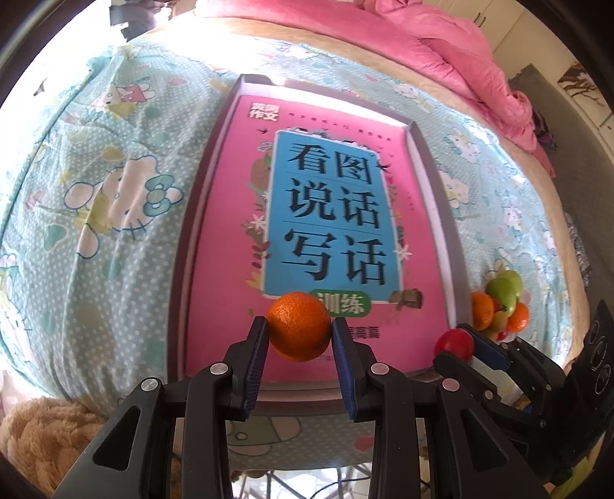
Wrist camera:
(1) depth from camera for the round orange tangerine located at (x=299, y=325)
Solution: 11.3 centimeters
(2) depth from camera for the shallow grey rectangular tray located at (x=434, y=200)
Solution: 21.8 centimeters
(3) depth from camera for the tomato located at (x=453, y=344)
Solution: 13.8 centimeters
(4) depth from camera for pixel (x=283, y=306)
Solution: 12.0 centimeters
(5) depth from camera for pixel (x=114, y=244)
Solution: 13.6 centimeters
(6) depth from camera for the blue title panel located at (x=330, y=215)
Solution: 19.0 centimeters
